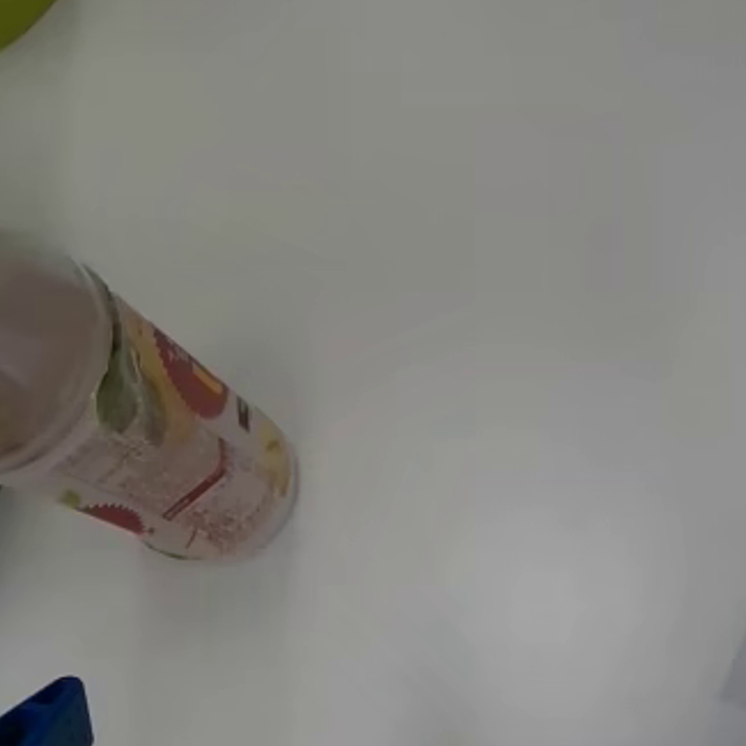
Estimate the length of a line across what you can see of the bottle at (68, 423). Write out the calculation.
Actual span ≈ 5.9 cm
Opposite edges: (43, 494), (114, 295)
Span in pixels = √((114 − 43)² + (494 − 295)²) = 211 px
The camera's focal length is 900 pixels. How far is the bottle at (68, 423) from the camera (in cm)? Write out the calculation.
Depth = focal length × actual span / span in pixels = 900 × 5.9 / 211 = 25.2 cm
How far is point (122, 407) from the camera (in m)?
0.25
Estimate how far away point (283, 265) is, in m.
0.40
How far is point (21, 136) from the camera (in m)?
0.46
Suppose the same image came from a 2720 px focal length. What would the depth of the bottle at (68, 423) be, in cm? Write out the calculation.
Depth = focal length × actual span / span in pixels = 2720 × 5.9 / 211 = 76.1 cm
